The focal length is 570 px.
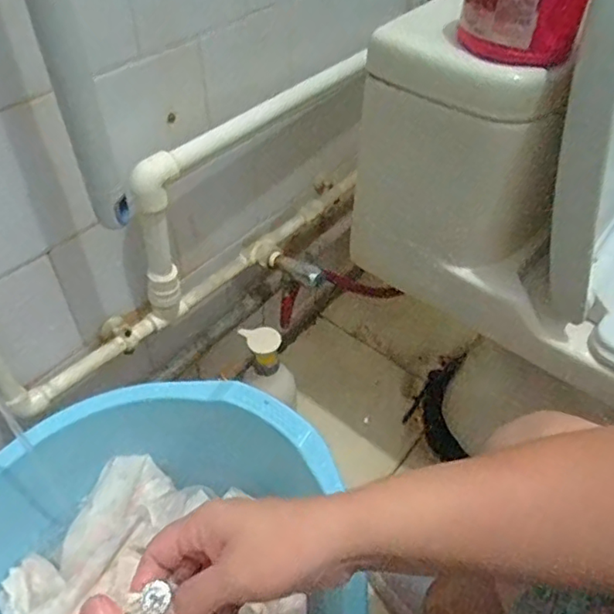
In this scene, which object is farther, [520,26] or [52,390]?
[52,390]

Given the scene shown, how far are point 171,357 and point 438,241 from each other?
1.335 feet

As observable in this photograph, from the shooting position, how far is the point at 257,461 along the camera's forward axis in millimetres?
575

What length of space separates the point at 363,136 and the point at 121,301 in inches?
14.11

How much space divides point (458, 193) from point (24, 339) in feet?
1.579

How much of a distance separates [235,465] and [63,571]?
176 mm

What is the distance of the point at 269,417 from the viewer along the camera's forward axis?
536mm

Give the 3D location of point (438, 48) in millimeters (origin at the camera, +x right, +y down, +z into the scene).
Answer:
(120, -234, 499)

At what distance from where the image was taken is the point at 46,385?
640 mm

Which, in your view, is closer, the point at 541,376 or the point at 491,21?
the point at 491,21

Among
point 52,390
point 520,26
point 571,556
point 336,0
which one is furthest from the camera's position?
point 336,0

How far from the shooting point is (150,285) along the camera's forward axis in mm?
680

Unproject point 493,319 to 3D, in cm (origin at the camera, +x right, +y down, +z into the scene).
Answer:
(20.8, 1.4, 62.8)

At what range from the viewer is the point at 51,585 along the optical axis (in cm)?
54.1

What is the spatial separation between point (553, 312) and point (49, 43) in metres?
0.531

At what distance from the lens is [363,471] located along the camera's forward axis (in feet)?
3.218

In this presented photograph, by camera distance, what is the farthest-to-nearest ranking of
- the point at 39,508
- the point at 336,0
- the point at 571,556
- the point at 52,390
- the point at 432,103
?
the point at 336,0 → the point at 52,390 → the point at 39,508 → the point at 432,103 → the point at 571,556

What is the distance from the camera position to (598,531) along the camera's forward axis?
30.7 centimetres

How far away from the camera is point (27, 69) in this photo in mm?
471

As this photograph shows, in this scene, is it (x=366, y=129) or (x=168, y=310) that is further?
(x=168, y=310)

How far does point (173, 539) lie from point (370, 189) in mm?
426

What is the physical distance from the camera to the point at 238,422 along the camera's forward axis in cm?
54.9

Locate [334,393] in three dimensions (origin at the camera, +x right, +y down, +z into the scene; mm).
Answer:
(50, 154, 1026)
